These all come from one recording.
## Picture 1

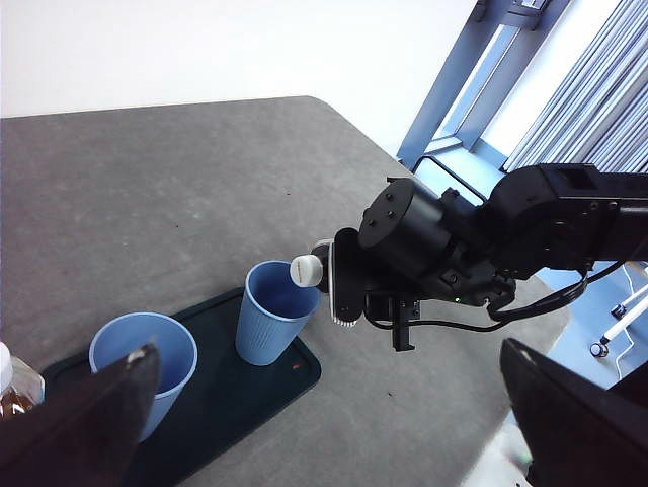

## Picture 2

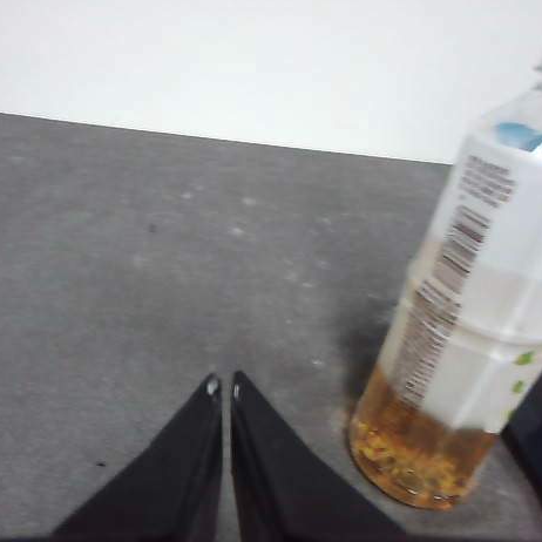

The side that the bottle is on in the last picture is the right.
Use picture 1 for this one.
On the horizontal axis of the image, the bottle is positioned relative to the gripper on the left.
